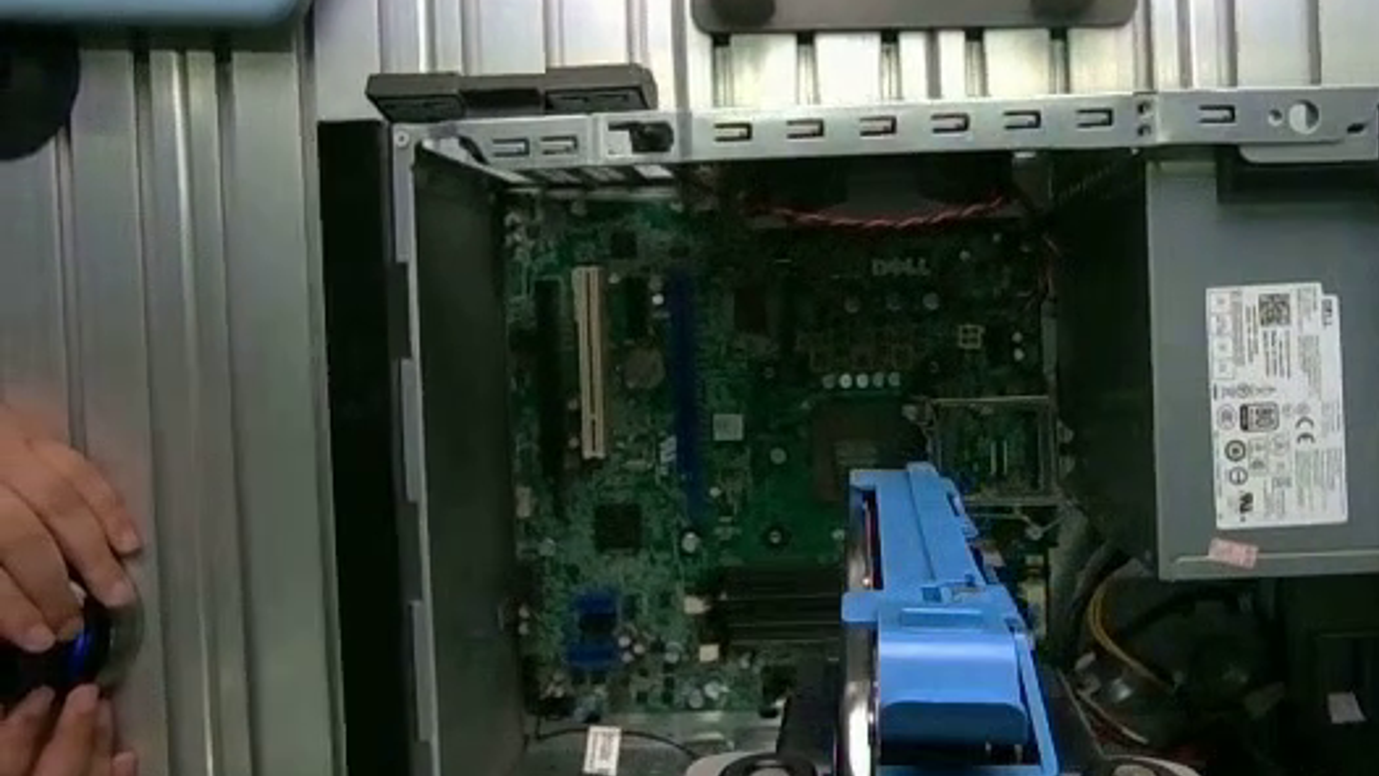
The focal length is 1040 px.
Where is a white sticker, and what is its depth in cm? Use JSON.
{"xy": [1272, 336], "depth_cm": 33.1}
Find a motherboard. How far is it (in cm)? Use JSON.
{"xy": [714, 363], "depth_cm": 47.3}
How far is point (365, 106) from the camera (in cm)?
49.2
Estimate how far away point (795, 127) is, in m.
0.32
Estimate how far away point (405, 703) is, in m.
0.32
